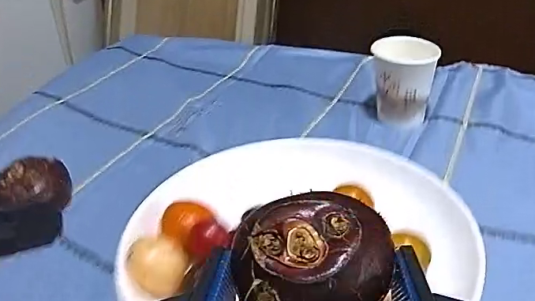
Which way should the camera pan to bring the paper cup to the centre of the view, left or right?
right
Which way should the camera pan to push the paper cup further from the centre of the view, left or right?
left
